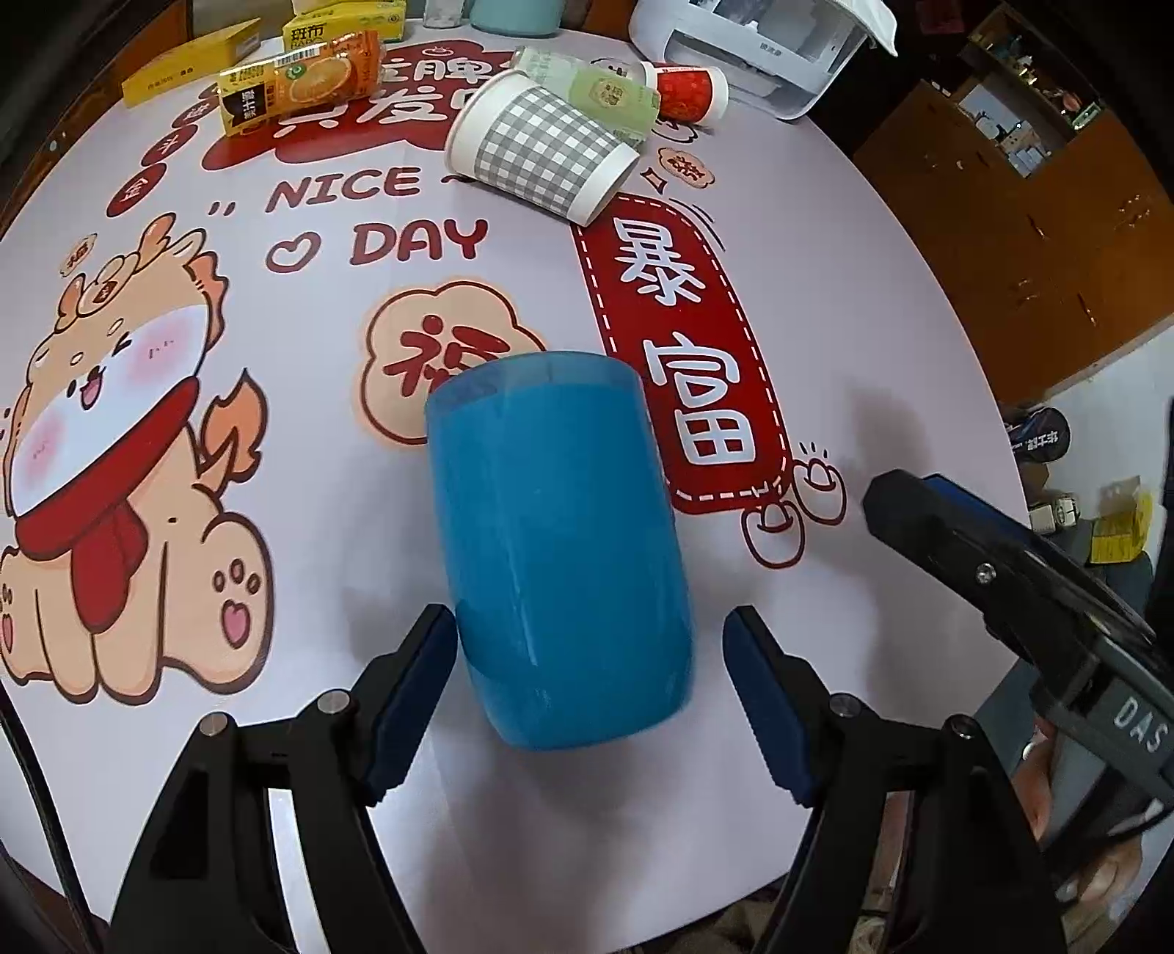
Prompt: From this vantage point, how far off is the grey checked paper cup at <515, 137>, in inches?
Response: About 6.6 inches.

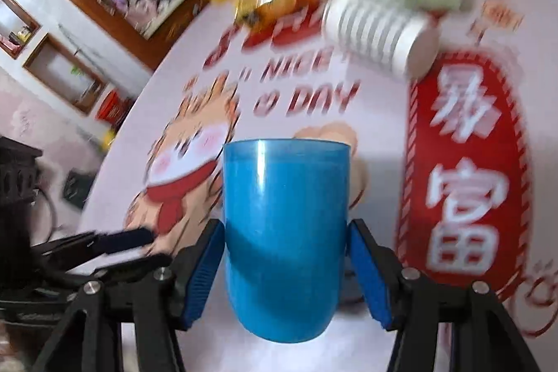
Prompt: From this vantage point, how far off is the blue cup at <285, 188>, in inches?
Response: About 4.0 inches.

